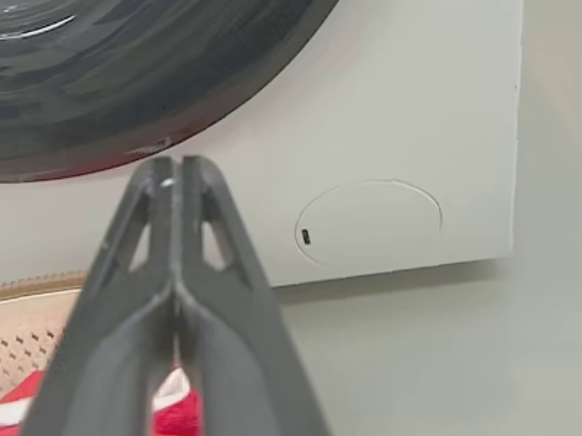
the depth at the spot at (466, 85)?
about 480 mm
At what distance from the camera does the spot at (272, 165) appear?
about 509 mm
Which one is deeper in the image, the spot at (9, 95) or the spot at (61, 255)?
the spot at (61, 255)
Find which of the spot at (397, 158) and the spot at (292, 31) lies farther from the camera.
the spot at (397, 158)
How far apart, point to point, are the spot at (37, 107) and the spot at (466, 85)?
about 275 mm
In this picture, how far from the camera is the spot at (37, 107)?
about 419 mm
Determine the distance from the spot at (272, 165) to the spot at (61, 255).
about 186 mm
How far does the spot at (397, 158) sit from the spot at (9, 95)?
about 267 mm
